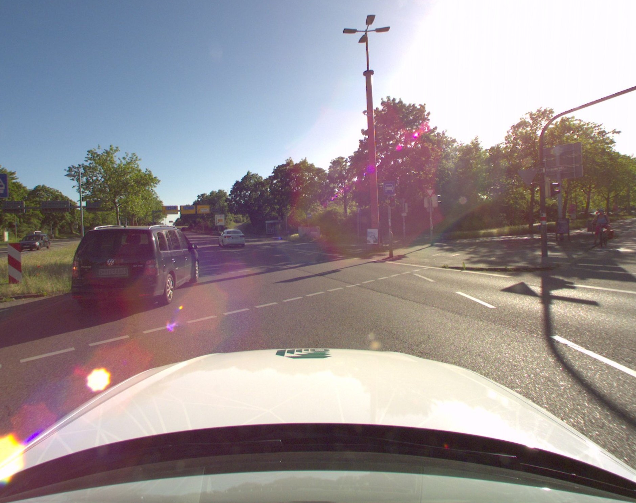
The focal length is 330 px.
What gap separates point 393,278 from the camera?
9.28 m

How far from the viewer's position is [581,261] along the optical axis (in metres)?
11.3

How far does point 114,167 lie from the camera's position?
37.9 meters

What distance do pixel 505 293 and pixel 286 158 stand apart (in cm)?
4304

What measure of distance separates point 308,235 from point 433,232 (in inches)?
485

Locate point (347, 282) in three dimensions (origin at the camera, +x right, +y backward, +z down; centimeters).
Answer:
(73, -871, 77)

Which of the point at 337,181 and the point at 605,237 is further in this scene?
the point at 337,181

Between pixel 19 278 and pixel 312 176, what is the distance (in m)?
43.8

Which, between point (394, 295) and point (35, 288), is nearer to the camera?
point (394, 295)

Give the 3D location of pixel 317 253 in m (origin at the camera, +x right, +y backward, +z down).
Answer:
(-0.11, -18.10, 0.08)

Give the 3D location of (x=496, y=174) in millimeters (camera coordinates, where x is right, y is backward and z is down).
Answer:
(16974, -32006, -7359)

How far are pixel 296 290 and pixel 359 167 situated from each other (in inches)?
1073

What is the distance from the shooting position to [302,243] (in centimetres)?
2695

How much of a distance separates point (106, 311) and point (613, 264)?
536 inches

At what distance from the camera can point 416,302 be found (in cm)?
648

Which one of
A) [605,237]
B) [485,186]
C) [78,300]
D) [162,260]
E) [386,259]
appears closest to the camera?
[78,300]

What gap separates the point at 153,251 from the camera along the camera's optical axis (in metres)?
5.91

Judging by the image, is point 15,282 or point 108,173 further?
point 108,173

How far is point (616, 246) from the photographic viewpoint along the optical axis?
1505 centimetres

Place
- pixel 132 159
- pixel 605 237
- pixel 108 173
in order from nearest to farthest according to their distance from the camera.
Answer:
pixel 605 237 < pixel 108 173 < pixel 132 159

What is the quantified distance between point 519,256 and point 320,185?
28727mm

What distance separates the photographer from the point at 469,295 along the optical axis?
695cm

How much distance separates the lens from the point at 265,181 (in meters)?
57.4
